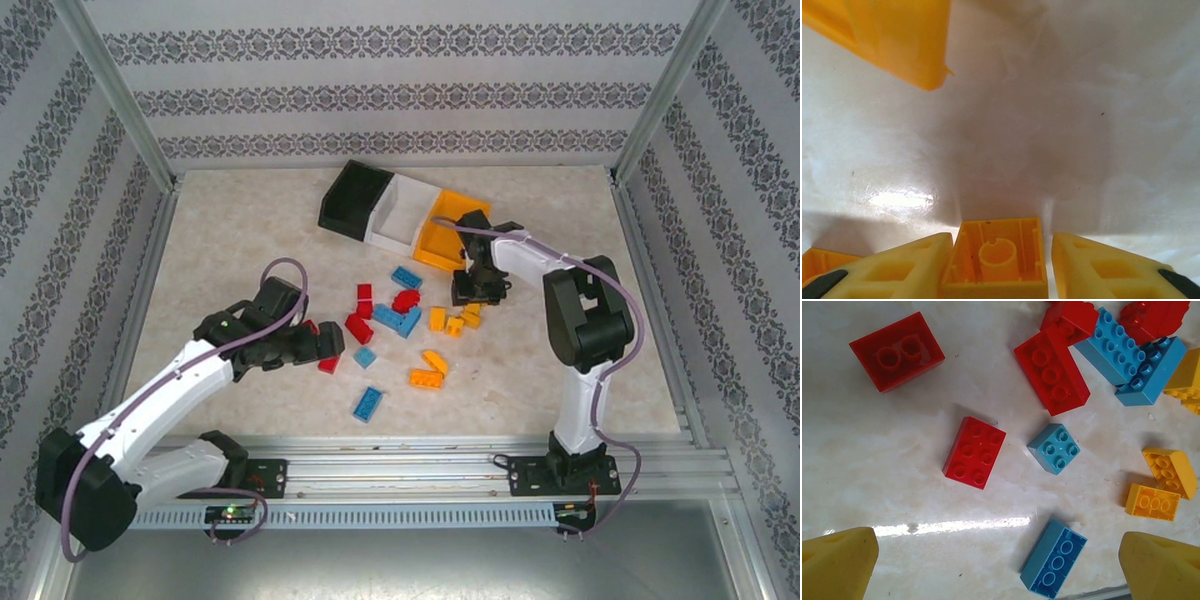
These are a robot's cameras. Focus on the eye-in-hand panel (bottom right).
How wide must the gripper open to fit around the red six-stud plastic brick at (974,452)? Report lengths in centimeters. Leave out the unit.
3.3

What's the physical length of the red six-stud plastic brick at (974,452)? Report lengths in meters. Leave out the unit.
0.047

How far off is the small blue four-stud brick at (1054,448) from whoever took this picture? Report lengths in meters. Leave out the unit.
0.200

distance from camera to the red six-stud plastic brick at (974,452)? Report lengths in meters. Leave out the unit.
0.181

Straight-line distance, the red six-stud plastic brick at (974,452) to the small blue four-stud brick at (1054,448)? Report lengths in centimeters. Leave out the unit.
6.6

